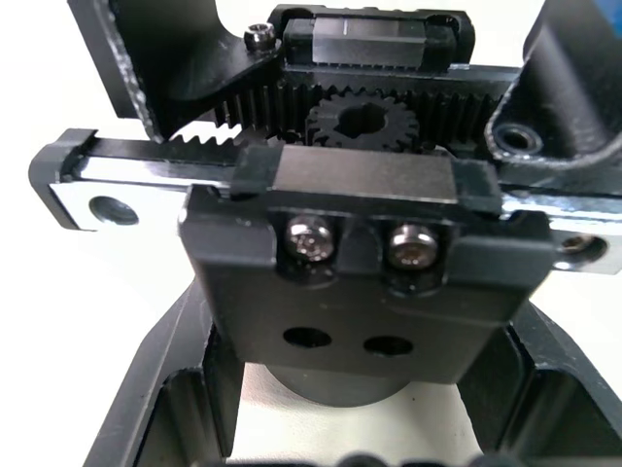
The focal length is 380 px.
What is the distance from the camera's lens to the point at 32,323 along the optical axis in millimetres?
107

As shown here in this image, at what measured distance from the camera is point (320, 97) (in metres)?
0.067

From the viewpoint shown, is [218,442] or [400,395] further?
[400,395]

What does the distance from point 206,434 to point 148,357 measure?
17mm

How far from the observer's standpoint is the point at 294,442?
90 millimetres

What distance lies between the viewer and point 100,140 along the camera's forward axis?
0.206 ft

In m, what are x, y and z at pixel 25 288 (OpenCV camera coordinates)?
(-0.084, 0.018, 0.114)

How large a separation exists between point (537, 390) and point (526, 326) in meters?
0.010

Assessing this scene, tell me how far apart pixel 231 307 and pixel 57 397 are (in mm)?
71

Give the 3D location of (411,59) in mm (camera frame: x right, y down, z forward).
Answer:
(18, -29, 66)

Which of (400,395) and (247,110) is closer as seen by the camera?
(247,110)

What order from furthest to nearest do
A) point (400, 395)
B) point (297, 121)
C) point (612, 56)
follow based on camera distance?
point (400, 395) → point (297, 121) → point (612, 56)

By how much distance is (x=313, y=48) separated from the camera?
6.7 centimetres

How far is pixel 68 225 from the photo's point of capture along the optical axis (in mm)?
64

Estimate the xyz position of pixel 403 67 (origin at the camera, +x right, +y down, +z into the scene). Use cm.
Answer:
(1.7, -2.8, 6.7)

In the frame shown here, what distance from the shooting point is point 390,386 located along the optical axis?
9.1cm

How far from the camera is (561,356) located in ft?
0.202

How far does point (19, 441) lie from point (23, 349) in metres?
0.024

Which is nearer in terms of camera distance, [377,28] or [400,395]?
[377,28]

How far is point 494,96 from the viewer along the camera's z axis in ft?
0.211

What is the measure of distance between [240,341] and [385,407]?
0.163ft

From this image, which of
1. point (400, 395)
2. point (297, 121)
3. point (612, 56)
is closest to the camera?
point (612, 56)

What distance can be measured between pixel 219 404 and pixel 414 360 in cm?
3.5
